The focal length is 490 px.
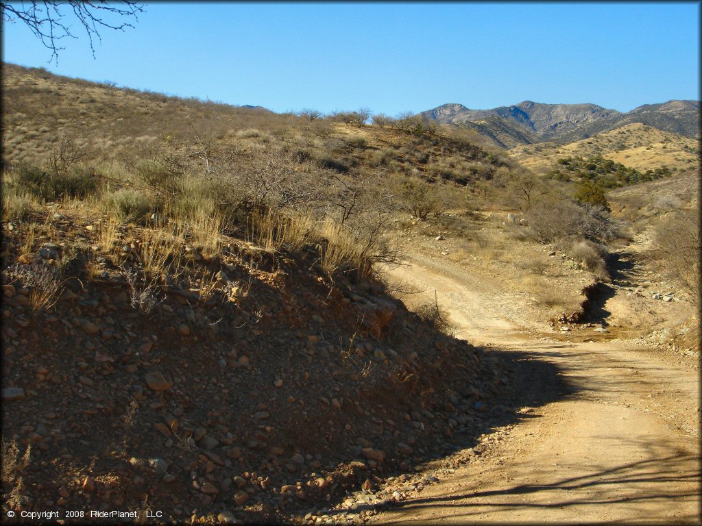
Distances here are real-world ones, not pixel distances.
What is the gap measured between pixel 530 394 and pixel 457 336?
5.09 metres

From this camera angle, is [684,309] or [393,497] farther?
[684,309]

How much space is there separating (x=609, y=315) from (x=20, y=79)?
43392 mm

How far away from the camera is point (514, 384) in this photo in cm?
705

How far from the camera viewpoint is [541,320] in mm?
13523

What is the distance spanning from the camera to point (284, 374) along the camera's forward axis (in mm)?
4609

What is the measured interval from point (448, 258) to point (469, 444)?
15116 mm

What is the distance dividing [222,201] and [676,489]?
5626 millimetres

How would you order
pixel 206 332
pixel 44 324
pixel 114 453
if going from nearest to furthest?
pixel 114 453 < pixel 44 324 < pixel 206 332

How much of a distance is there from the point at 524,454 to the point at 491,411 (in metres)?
1.45

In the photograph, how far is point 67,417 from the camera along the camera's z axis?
10.9ft

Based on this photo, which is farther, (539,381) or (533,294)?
(533,294)

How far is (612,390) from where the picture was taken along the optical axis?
6730 mm

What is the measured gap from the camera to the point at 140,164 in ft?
24.5

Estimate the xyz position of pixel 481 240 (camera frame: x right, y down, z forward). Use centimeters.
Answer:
(551, -94, 2083)

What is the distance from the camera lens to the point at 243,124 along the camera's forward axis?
35938mm

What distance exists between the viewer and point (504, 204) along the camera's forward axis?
2897 centimetres

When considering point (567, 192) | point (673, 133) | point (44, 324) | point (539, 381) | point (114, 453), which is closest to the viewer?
point (114, 453)

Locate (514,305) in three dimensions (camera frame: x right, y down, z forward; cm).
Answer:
(493, 127, 1488)

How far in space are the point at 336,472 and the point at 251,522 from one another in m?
0.87

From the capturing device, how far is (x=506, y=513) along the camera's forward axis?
334 centimetres

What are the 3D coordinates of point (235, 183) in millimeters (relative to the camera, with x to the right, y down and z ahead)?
(-1598, -1096, 6832)

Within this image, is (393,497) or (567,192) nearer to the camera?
(393,497)
